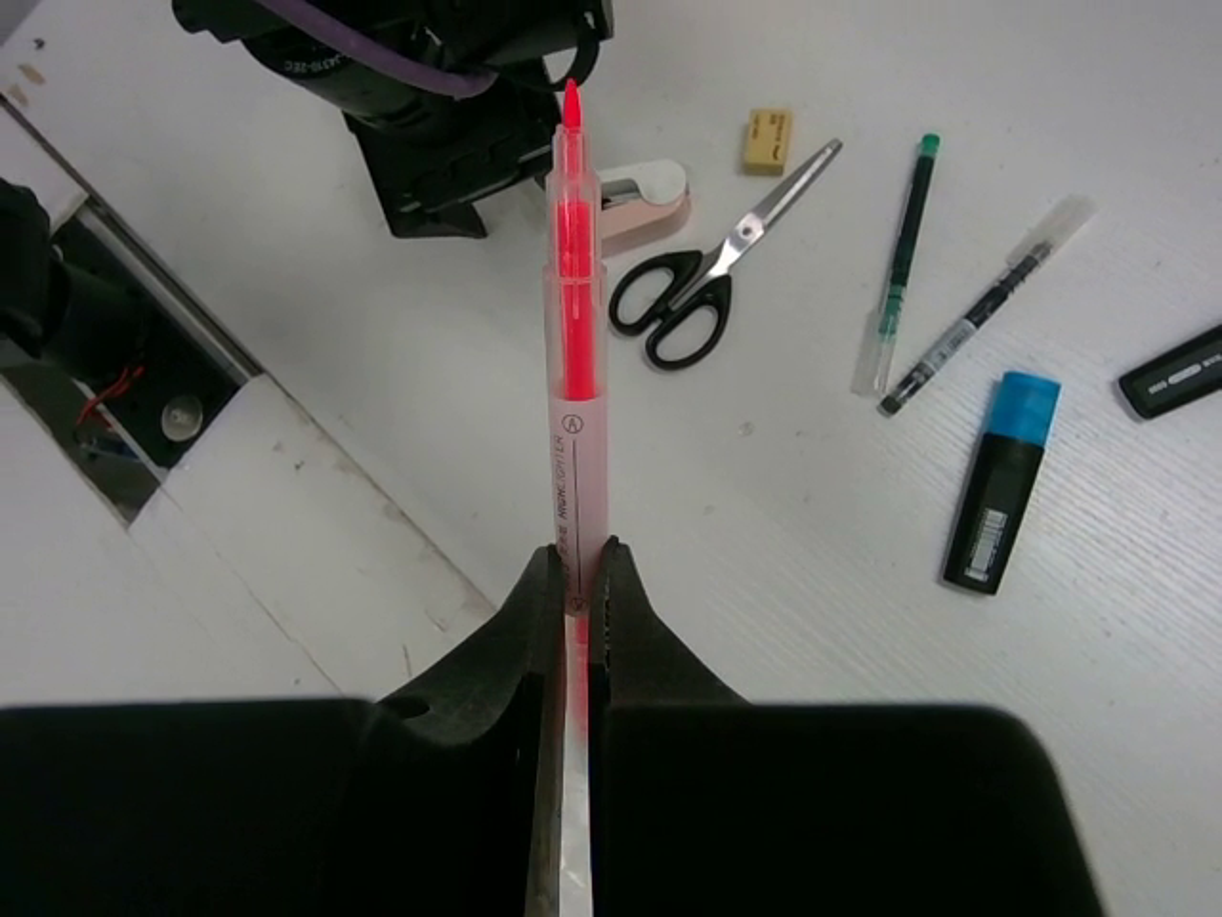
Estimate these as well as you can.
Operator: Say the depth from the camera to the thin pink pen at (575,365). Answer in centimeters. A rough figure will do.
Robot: 12 cm
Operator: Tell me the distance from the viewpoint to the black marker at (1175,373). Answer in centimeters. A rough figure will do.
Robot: 34 cm
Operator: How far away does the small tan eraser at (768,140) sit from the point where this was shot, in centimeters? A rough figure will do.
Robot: 40 cm
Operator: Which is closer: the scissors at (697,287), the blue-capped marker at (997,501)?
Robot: the blue-capped marker
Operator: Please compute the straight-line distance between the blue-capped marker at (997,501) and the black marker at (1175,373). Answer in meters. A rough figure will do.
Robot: 0.10 m
